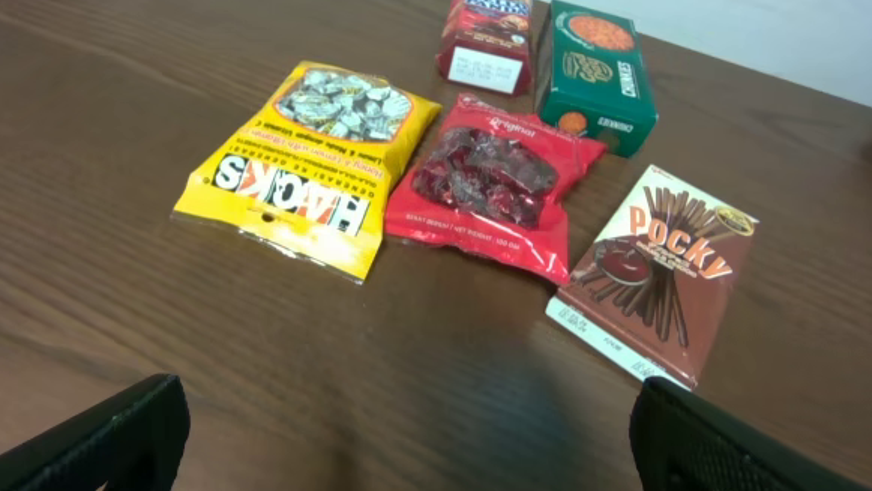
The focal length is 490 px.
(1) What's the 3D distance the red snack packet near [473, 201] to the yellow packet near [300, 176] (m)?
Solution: 0.098 m
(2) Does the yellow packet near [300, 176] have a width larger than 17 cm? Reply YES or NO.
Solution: NO
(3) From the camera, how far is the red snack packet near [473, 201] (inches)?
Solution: 10.8 in
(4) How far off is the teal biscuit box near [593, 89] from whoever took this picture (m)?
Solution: 0.351 m
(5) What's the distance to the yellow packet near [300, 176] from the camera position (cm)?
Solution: 27.3 cm
